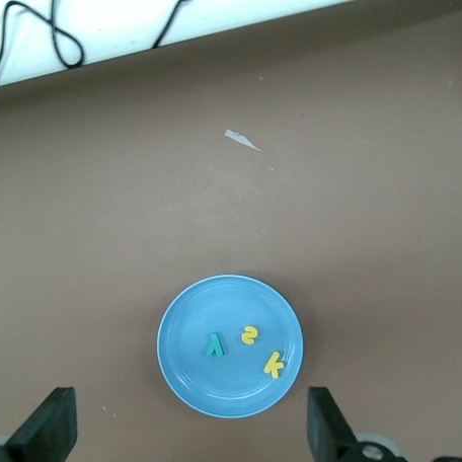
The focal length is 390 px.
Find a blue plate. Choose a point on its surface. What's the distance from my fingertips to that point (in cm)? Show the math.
Where the fingertips would meet: at (193, 396), depth: about 16.4 cm
Blue plate: at (229, 385), depth: about 55.1 cm
Ahead = object depth - fingertip depth = 55.1 - 16.4 = 38.7 cm
Right of the fingertips: about 2.6 cm
Down from the fingertips: about 13.2 cm
Total distance = sqrt(ahead^2 + right^2 + down^2) = sqrt(38.7^2 + 2.6^2 + 13.2^2) = 41.0 cm
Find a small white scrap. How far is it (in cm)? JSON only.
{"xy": [238, 137], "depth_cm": 54.9}
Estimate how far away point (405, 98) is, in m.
0.539
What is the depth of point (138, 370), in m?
0.564
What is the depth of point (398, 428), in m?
0.553
